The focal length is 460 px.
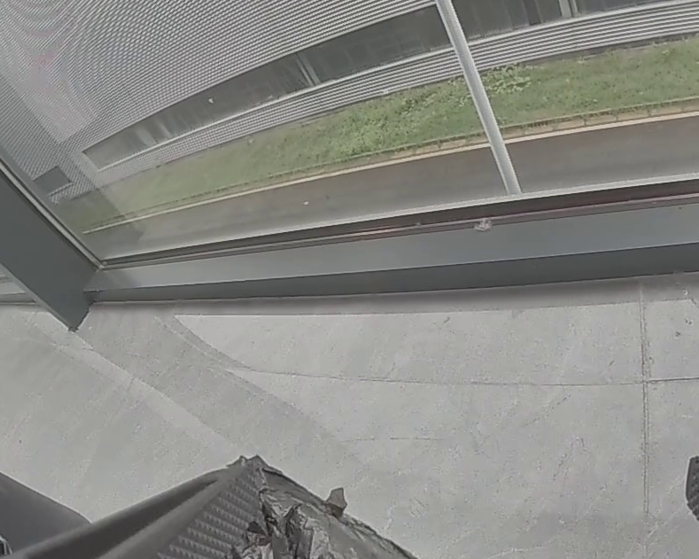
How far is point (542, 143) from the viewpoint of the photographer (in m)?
0.454

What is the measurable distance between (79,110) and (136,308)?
414 millimetres

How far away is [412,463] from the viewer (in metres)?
0.449

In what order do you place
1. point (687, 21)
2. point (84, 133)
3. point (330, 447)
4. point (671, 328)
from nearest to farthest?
point (687, 21) → point (671, 328) → point (330, 447) → point (84, 133)

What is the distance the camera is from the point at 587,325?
1.428ft

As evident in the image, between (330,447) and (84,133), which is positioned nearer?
(330,447)

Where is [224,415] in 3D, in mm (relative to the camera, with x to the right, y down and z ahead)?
(-173, 183, 630)

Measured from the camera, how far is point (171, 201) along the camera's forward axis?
79.8 centimetres

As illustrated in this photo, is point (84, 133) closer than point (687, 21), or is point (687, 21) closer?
point (687, 21)

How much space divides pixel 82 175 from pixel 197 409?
0.512 metres

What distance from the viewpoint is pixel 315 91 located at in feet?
1.697

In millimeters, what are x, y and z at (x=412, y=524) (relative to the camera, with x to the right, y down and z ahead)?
(51, 232, 412)

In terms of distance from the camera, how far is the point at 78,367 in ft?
3.112

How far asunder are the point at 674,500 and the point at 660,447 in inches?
1.85

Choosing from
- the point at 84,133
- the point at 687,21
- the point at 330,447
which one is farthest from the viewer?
the point at 84,133

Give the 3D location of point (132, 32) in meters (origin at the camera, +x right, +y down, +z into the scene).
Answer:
(-0.294, -0.306, 0.540)

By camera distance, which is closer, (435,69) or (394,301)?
(435,69)

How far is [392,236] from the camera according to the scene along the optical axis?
60.8 centimetres

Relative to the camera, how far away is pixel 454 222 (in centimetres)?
56.4

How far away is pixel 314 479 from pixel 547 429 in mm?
255

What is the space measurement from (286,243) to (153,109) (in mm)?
279

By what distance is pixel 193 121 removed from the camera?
0.628m

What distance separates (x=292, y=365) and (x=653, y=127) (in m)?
0.521
